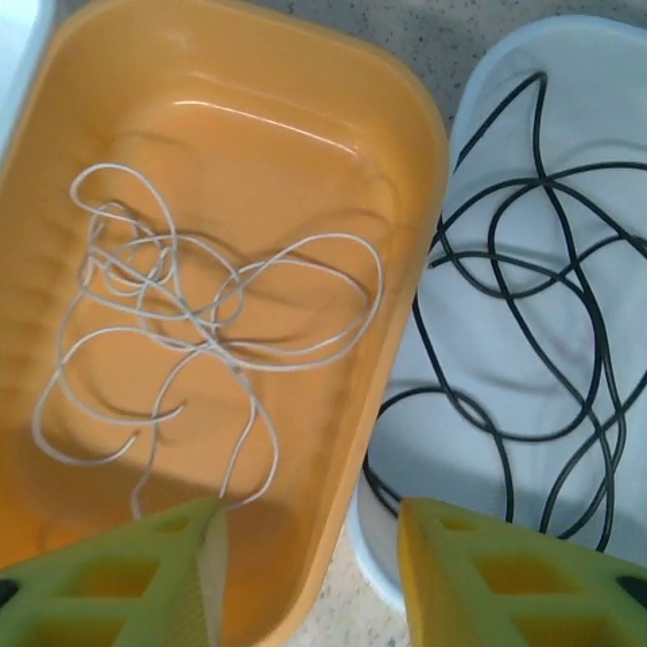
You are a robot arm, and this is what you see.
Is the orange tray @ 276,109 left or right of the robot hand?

Left

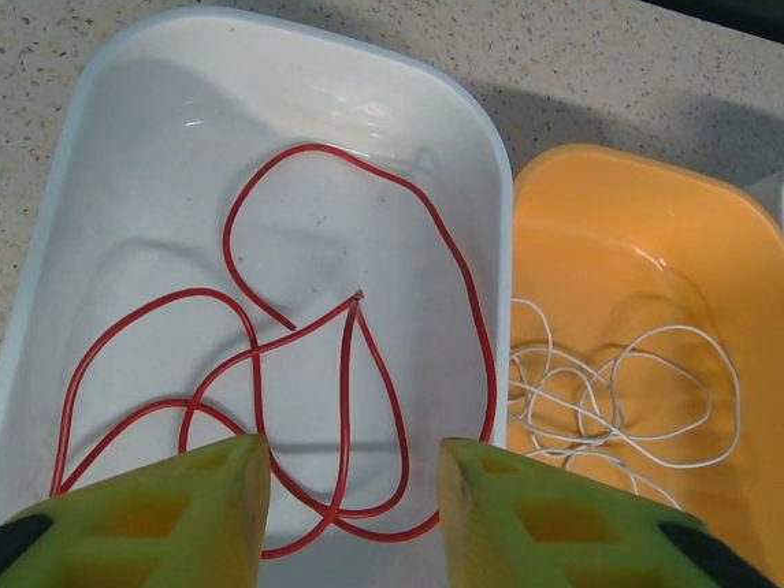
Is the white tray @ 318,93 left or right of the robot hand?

Left

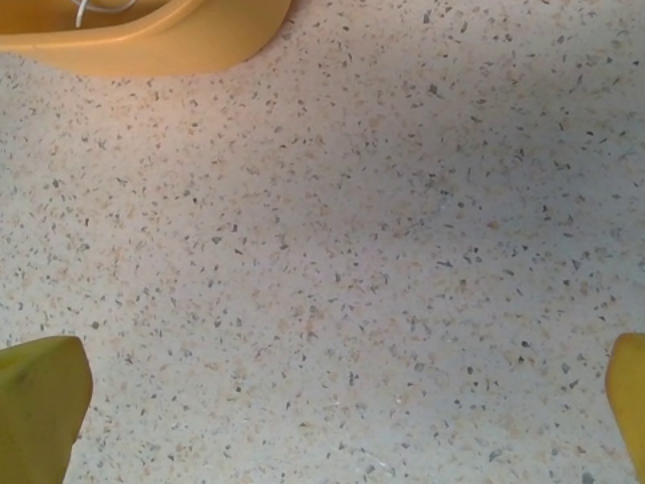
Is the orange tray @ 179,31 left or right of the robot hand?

Left

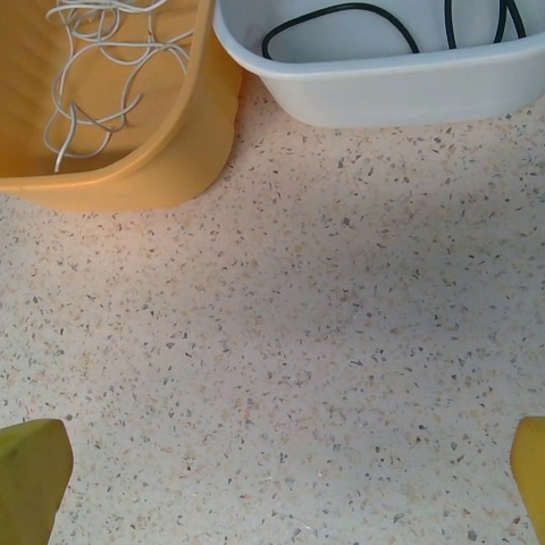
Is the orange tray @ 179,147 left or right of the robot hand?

Left

